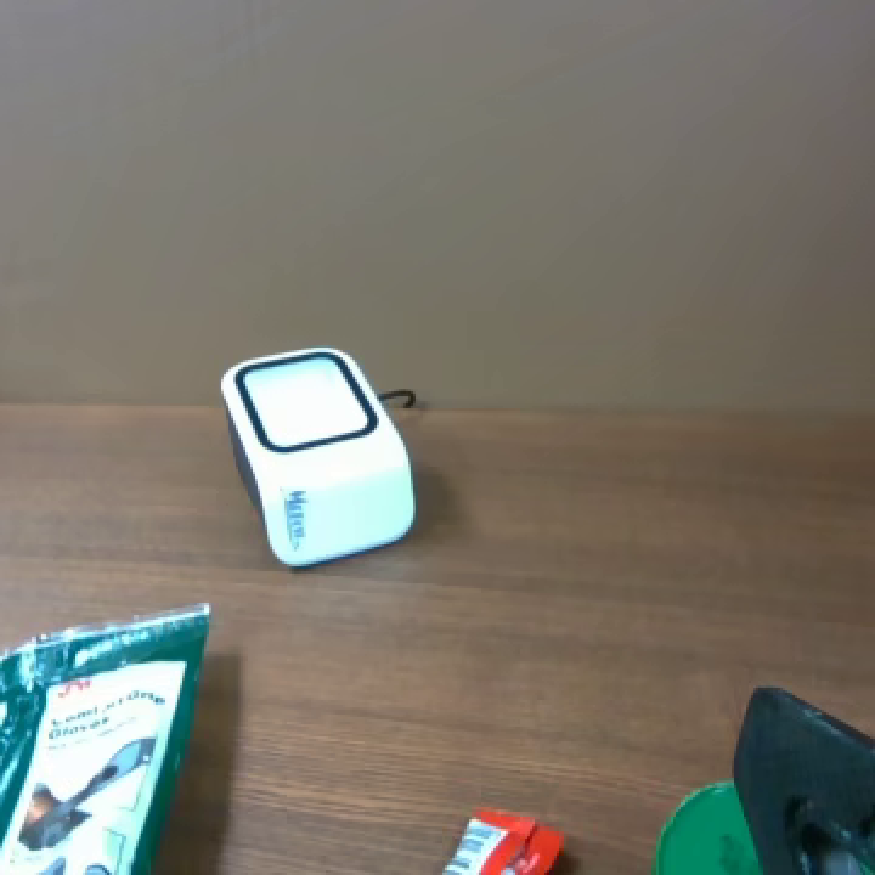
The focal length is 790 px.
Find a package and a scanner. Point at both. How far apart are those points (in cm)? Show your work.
Package: at (76, 740), depth ≈ 31.4 cm
Scanner: at (312, 455), depth ≈ 44.5 cm
Offset in the image plane ≈ 14.1 cm
Depth offset = 44.5 - 31.4 = 13.1 cm
Distance = √(offset in the image plane² + depth offset²) = √(14.1² + 13.1²) = 19.2 cm
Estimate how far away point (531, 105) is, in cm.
53.1
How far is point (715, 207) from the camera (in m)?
0.54
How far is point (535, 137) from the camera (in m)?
0.54
